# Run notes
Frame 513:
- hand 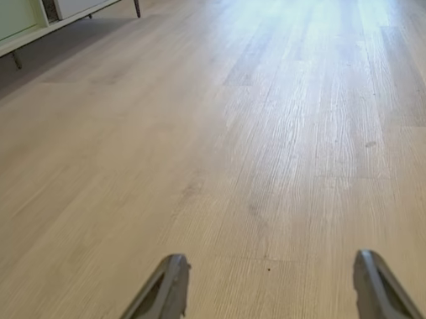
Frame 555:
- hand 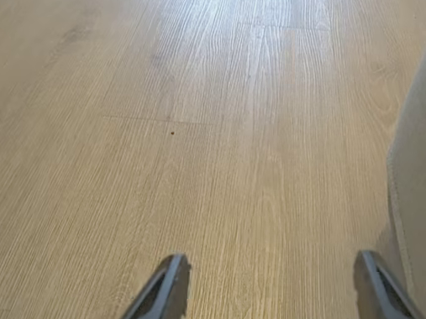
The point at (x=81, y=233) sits 50 cm from the camera.
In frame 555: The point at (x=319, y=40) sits 80 cm from the camera.
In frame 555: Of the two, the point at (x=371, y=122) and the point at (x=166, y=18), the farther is the point at (x=166, y=18).
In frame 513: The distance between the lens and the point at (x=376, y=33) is 208 cm.
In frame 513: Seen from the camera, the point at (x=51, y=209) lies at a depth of 101 cm.
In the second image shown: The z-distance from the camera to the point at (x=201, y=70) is 74 cm.
